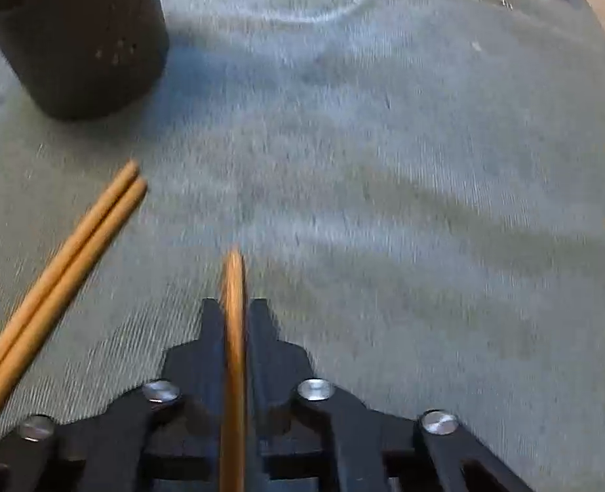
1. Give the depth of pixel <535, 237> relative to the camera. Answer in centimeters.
15.0 centimeters
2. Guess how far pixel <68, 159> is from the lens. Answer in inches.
5.6 inches
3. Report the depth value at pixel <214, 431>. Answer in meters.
0.074 meters
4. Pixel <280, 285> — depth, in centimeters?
13.4 centimeters
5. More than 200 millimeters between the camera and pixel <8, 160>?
No
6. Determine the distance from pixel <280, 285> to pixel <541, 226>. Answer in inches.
4.5 inches
